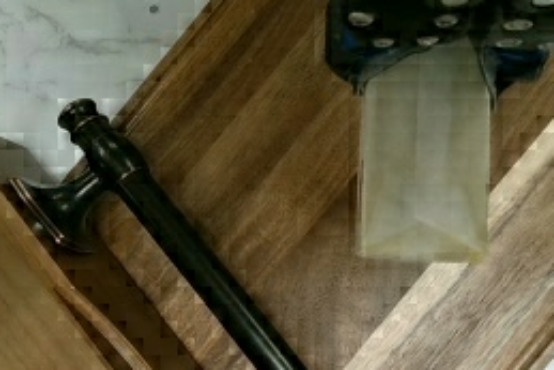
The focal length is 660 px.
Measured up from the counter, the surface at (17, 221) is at 10 cm.
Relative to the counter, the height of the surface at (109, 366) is 10 cm.
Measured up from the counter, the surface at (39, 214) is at 9 cm.
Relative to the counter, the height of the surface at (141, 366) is 9 cm.
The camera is 44 cm above the counter.
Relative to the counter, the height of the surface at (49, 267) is 10 cm.
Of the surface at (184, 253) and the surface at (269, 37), the surface at (269, 37) is lower.
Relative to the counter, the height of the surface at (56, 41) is 0 cm.
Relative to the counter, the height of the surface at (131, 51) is 0 cm.
